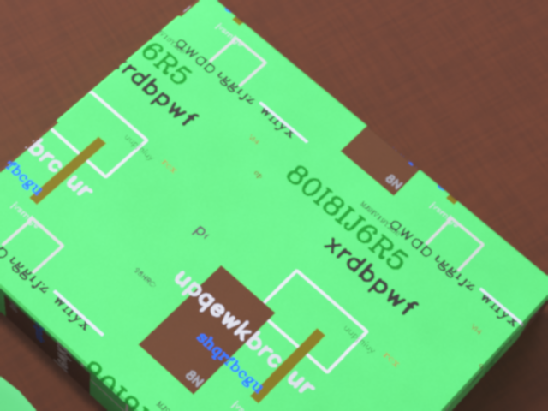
- Distance of the surface at (x=428, y=389) from the lens (centimeters)? Round it.
= 52
- quick q: the surface at (x=125, y=114) under 100 cm from the cam? (Y/N)
= Y.
- Range to the surface at (x=154, y=306) (centimeters)? Round it.
= 52
- Camera-to-surface at (x=205, y=372) range (centimeters)? Round it.
= 52
- Measure the surface at (x=280, y=110) to the surface at (x=154, y=306), straight line. Report lengths in centimeters. Round it.
= 8
- Estimate the camera's range to the surface at (x=24, y=191). Report lengths in centimeters. Round it.
= 54
- Tell me the distance between the camera and the surface at (x=193, y=398). Report lengths in centimeters. Round it.
= 51
